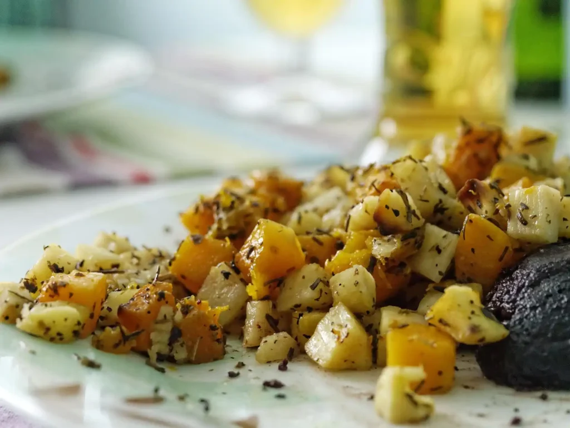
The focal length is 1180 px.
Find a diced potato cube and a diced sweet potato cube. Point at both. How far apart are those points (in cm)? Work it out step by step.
Diced potato cube: at (465, 317), depth ≈ 29.3 cm
Diced sweet potato cube: at (481, 252), depth ≈ 31.6 cm
Offset in the image plane ≈ 1.7 cm
Depth offset = 31.6 - 29.3 = 2.3 cm
Straight-line distance = √(offset in the image plane² + depth offset²) = √(1.7² + 2.3²) = 2.9 cm
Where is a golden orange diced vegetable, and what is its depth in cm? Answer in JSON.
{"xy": [269, 257], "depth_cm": 32.3}
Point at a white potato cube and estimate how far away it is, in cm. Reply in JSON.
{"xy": [340, 342], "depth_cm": 30.1}
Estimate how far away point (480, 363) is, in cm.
30.0
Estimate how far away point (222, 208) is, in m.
0.357
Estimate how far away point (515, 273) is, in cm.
31.2
